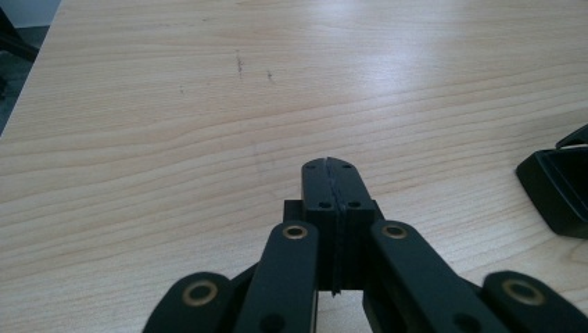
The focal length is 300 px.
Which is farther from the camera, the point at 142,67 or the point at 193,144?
the point at 142,67

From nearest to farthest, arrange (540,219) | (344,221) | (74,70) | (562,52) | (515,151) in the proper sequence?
1. (344,221)
2. (540,219)
3. (515,151)
4. (74,70)
5. (562,52)

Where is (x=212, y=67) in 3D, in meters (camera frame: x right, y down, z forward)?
(-0.062, -0.076, 0.229)

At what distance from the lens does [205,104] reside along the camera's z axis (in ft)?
0.668

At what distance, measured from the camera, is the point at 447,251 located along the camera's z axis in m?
0.146

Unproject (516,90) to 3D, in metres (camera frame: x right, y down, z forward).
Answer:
(0.166, -0.057, 0.224)

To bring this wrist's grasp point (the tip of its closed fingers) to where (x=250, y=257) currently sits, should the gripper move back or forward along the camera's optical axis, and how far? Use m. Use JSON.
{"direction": "forward", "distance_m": 0.028}

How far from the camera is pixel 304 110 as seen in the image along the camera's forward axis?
0.667 ft

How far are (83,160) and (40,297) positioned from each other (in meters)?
0.076

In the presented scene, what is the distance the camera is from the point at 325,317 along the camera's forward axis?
0.127 metres

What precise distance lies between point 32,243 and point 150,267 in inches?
2.35

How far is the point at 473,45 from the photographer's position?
0.259 m

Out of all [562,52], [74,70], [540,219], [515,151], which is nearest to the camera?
[540,219]

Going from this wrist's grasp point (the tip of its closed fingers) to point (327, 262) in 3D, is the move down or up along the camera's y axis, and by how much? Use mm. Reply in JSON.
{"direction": "down", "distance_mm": 19}

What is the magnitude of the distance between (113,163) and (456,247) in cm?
19.1

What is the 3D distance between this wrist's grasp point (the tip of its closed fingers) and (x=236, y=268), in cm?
5.9

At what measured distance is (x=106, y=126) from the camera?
189 mm

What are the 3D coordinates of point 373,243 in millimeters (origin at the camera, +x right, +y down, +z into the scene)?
(19, 18, 71)

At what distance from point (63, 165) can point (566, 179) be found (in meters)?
0.270

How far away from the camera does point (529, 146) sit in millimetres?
190

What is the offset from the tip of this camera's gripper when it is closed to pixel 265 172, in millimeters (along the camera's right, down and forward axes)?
(-26, -4, 58)

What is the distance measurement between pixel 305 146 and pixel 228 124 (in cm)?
5.3

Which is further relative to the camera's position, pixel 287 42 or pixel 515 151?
pixel 287 42

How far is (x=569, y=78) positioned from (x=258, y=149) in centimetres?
25.1

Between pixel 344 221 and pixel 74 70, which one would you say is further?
pixel 74 70

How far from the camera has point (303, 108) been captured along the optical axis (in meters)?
0.204

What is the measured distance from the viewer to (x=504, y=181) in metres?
0.173
